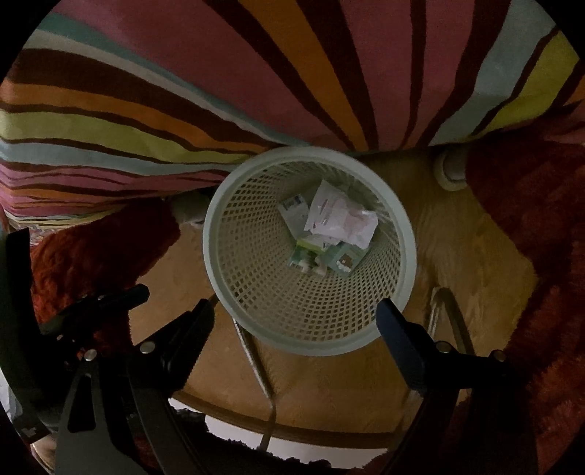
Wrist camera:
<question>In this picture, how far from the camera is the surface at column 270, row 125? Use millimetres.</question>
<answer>around 139 millimetres</answer>
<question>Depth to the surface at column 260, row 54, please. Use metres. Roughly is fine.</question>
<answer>around 0.07 metres</answer>
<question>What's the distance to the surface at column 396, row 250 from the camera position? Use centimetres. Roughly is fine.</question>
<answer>around 24 centimetres</answer>
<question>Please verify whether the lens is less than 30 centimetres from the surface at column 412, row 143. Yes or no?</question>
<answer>yes</answer>
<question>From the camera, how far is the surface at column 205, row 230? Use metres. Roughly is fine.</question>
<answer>around 0.27 metres</answer>
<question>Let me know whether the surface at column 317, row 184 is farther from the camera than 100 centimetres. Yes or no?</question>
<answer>no</answer>
